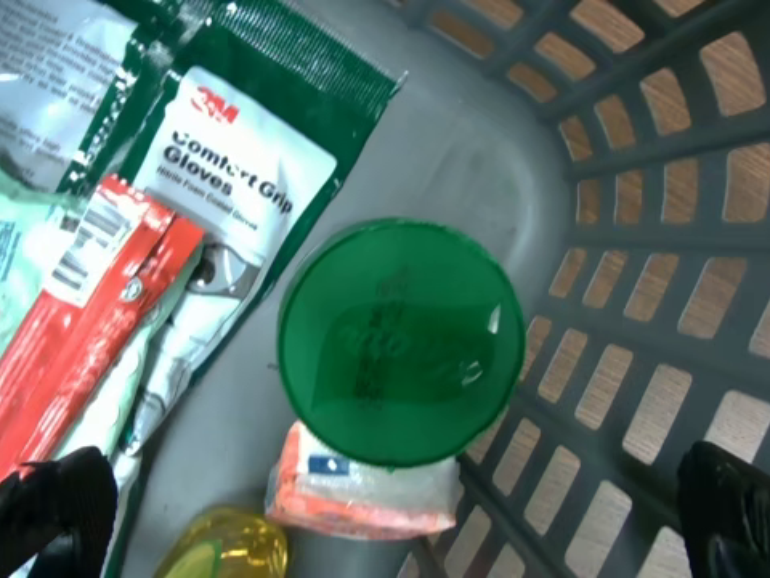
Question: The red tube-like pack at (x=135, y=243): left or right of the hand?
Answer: Left.

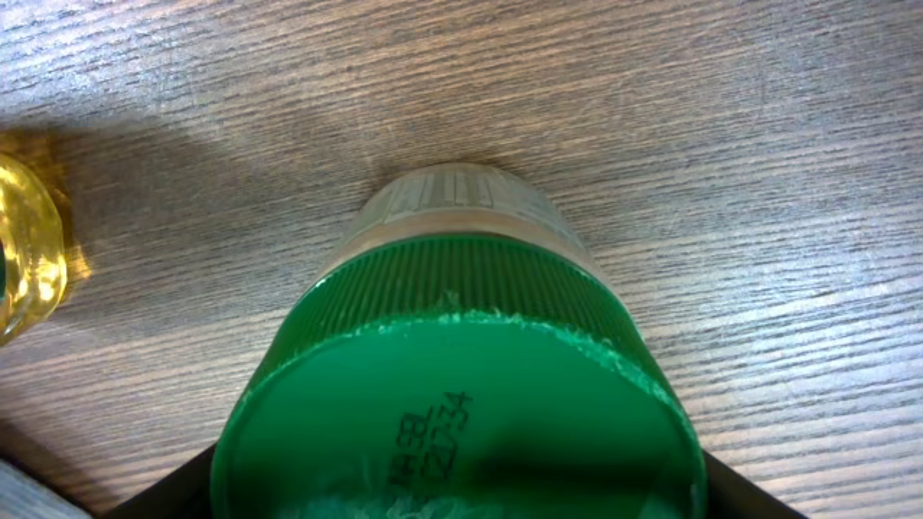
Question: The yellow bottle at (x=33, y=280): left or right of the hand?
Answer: Left.

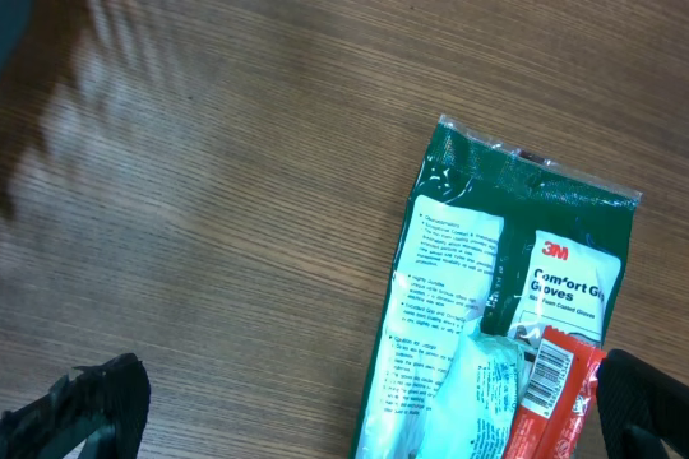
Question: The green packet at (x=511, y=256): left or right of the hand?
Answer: Right.

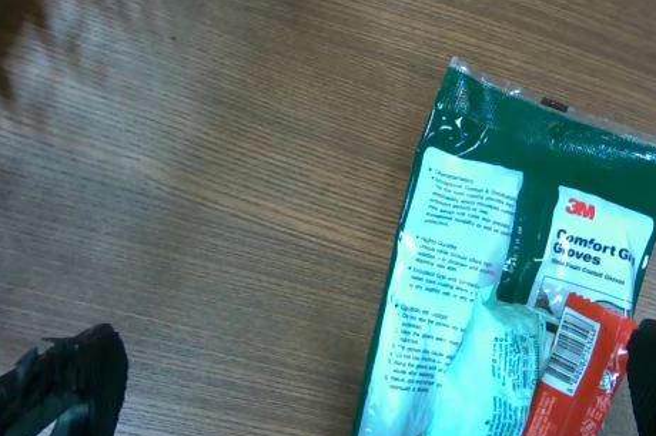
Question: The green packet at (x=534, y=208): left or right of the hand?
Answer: Right.

